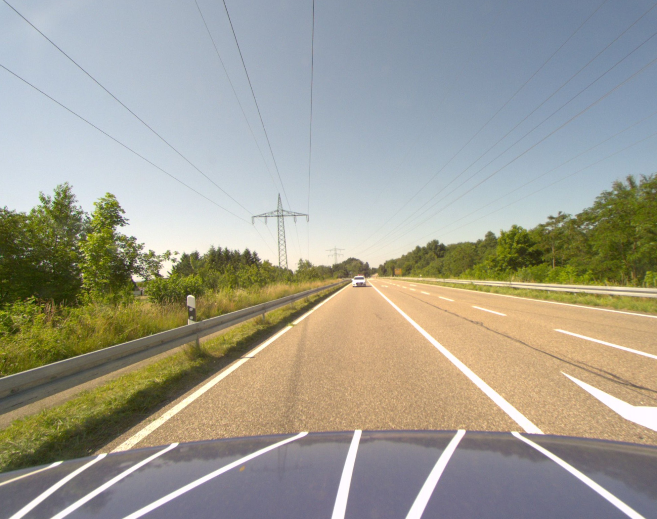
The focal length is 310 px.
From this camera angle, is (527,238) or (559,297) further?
(527,238)

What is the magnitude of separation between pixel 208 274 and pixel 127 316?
77.6ft

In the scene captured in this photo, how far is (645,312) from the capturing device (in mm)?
8846

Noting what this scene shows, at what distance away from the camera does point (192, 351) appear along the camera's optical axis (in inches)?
229

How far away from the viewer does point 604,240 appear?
20.5m

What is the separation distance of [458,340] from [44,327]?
962 cm

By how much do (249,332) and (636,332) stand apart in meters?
10.1

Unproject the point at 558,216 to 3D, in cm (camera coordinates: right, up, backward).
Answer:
(2201, 406, -2727)

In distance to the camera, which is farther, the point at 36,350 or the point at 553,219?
the point at 553,219

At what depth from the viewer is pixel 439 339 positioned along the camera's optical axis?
23.7ft

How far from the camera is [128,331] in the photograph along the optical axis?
363 inches

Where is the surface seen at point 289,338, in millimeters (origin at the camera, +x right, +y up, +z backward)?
(-1005, -2168, -8334)

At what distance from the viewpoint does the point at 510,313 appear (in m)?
10.8

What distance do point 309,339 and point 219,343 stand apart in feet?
7.71

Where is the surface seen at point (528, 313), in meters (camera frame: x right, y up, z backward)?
(7.44, -2.01, -10.52)

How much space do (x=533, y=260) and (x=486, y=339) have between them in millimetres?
28519

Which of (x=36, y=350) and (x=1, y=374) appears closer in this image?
(x=1, y=374)

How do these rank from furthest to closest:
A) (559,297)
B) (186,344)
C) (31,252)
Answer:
(31,252)
(559,297)
(186,344)

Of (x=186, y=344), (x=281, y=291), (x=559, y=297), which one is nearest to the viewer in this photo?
(x=186, y=344)

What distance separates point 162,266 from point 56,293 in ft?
17.7

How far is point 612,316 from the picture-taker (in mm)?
9134

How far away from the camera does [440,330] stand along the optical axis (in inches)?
324

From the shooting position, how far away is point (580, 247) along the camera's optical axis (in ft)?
90.9
